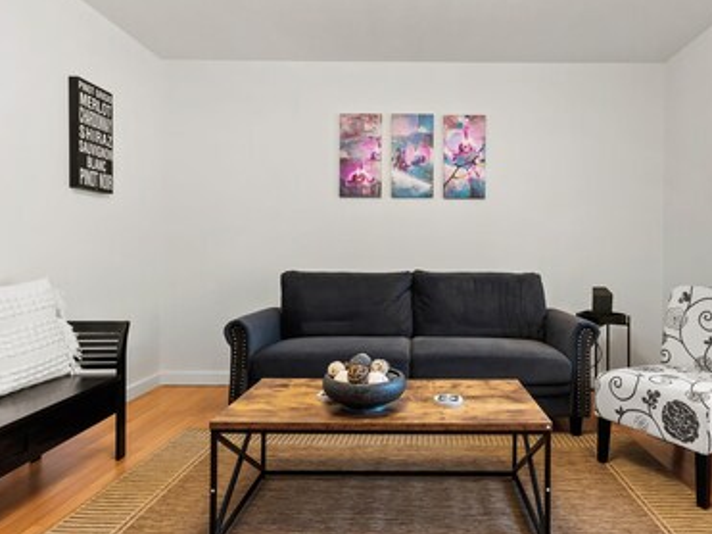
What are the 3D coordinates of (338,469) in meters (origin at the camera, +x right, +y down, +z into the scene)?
(-0.06, 0.96, 2.62)

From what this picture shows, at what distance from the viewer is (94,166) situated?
3.44 metres

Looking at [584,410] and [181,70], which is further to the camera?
[181,70]

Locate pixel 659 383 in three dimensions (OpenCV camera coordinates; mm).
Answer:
(1383, 525, 2305)

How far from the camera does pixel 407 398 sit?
7.22 ft

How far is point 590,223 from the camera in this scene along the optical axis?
398 centimetres

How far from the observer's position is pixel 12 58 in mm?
2829

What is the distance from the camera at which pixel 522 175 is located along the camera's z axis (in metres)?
4.02

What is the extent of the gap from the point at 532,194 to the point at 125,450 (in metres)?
3.15

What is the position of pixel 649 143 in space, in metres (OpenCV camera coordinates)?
(2.30, -0.97, 3.91)

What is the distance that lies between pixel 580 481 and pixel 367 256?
2.27m

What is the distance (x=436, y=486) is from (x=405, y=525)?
0.36 meters

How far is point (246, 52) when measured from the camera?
4.05m

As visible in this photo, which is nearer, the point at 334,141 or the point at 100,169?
the point at 100,169

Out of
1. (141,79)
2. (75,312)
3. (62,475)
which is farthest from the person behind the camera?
(141,79)

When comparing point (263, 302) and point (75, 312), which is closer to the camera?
point (75, 312)

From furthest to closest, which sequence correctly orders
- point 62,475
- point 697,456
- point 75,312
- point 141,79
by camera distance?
1. point 141,79
2. point 75,312
3. point 62,475
4. point 697,456

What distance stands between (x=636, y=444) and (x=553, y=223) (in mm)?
1764

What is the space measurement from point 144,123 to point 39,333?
1935mm

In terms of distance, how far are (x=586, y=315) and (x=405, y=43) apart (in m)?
2.27

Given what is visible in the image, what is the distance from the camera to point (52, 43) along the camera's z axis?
3.11 meters

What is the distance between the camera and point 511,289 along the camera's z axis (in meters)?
3.68

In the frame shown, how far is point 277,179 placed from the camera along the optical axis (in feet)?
13.8
